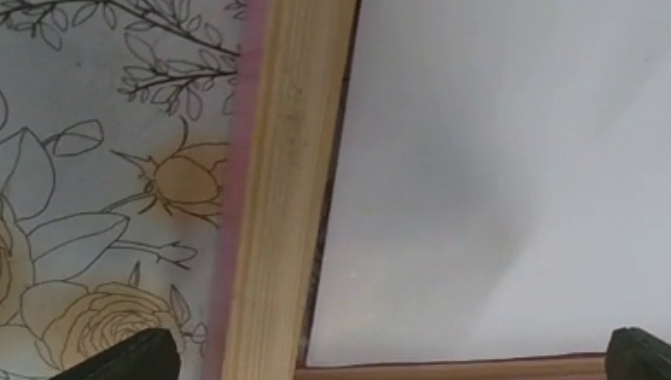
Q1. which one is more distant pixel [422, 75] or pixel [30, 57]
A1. Pixel [422, 75].

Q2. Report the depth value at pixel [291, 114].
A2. ~0.141 m.

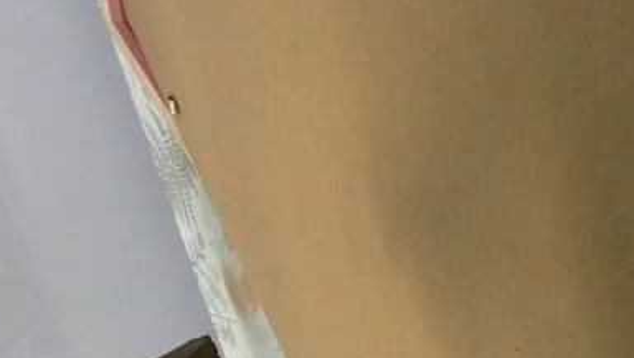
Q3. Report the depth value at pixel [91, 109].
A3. ~0.648 m.

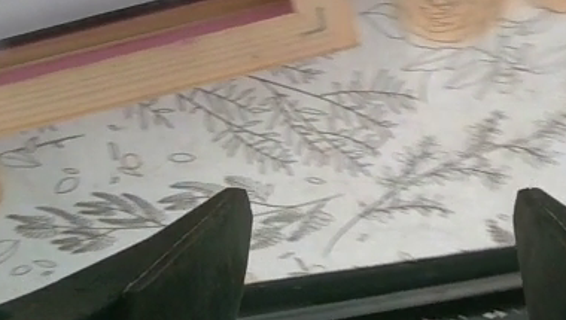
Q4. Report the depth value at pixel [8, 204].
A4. ~0.236 m.

